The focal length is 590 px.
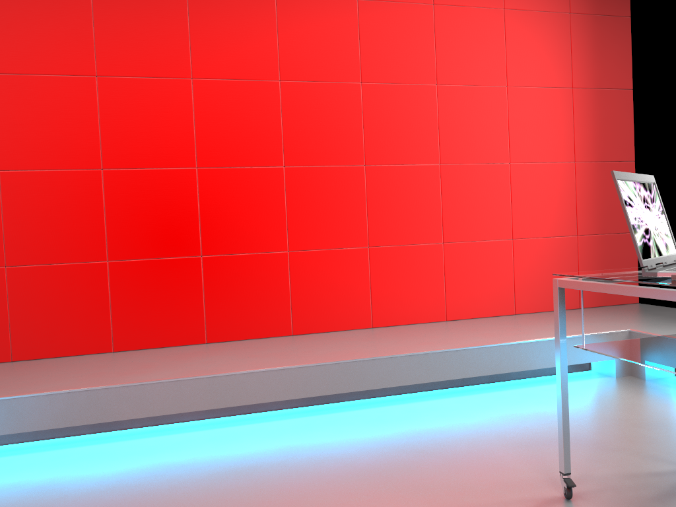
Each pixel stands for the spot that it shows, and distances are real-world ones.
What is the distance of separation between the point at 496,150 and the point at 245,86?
1650mm

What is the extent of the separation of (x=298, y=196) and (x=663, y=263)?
220 centimetres

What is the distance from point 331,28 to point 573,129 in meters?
1.78

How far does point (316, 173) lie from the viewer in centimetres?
349

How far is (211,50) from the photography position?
3312 mm

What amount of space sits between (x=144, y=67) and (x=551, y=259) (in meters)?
2.81

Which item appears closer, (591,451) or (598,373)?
(591,451)

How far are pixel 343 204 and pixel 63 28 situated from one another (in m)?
1.79

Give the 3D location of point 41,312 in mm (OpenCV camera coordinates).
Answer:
(-1573, 313, 3104)

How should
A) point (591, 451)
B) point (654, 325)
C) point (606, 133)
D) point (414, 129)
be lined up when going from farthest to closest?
point (606, 133) > point (414, 129) > point (654, 325) > point (591, 451)

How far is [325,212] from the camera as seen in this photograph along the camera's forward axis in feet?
11.5

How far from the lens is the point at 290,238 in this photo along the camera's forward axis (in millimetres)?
3456

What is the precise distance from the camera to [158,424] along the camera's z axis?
270 cm

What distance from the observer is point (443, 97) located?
370 centimetres

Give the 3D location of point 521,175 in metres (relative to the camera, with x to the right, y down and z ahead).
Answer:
(1.21, -0.52, 3.86)

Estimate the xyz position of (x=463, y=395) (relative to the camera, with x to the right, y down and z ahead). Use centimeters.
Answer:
(63, 71, 294)

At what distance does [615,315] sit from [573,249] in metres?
0.53

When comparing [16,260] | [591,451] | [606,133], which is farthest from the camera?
[606,133]

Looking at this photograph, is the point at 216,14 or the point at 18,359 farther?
the point at 216,14

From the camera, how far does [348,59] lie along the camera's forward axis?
11.6ft

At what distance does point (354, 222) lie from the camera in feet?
11.7

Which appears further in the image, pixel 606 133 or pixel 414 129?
pixel 606 133

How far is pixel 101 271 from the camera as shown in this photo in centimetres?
318
